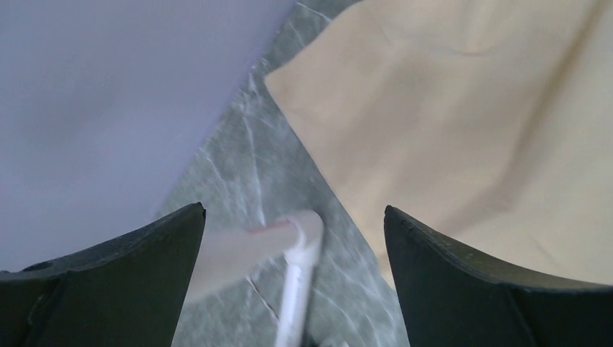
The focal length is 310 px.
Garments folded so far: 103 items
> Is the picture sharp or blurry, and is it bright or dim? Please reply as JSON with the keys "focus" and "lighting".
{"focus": "blurry", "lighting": "dim"}
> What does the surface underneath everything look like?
A mottled grey, marble-like surface
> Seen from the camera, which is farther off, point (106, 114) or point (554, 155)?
Point (106, 114)
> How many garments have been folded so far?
So far, 103 items have been folded.
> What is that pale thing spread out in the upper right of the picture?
It looks like a piece of beige cloth with some soft folds in it.
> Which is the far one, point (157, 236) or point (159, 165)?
Point (159, 165)
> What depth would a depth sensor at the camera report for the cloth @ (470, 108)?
23.8 cm
